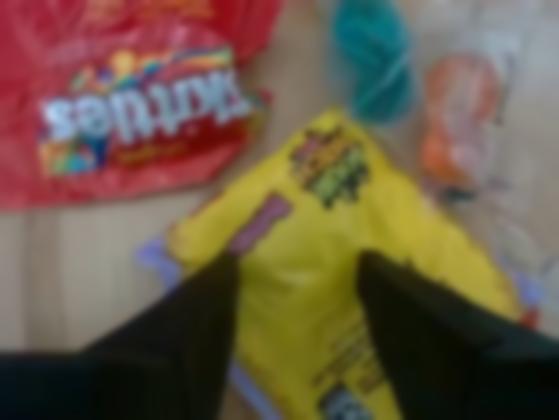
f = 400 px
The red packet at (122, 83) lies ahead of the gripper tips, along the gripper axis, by 0.6 cm.
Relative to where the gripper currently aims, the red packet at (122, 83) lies 4.6 cm to the left and 5.0 cm up.
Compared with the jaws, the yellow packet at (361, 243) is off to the right.
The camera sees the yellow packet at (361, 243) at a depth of 10.2 cm.
